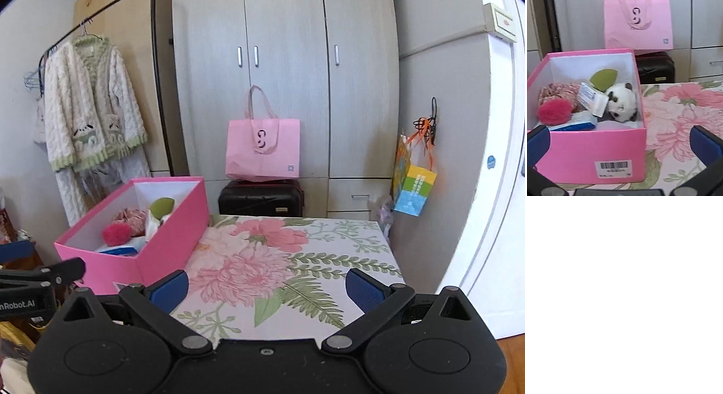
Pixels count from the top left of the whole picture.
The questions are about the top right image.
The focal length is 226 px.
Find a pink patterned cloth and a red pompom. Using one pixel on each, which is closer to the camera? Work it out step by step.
Pink patterned cloth: pixel (557, 89), depth ~ 46.5 cm
Red pompom: pixel (554, 111), depth ~ 38.4 cm
Depths: 38.4 < 46.5
Answer: red pompom
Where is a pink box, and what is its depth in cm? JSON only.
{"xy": [591, 155], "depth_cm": 27.9}
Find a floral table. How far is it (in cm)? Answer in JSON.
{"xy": [720, 118], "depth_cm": 43.1}
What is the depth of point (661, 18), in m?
1.01
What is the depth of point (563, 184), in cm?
31.3
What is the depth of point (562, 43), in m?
1.16
